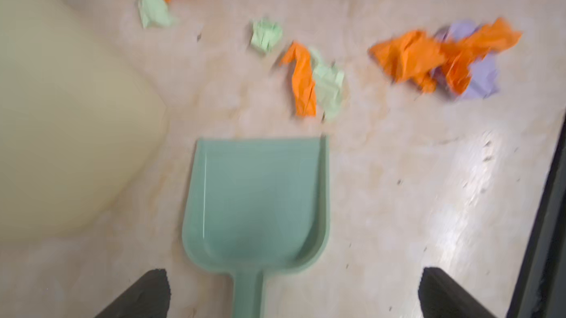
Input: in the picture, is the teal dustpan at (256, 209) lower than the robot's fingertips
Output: no
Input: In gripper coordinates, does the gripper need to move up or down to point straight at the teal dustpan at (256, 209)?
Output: down
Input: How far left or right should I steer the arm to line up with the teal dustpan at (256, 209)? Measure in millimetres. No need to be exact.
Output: left 32 mm
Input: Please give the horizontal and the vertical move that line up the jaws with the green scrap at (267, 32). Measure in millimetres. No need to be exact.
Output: left 24 mm, up 41 mm
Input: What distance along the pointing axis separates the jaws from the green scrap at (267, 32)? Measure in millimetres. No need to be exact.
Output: 292 mm
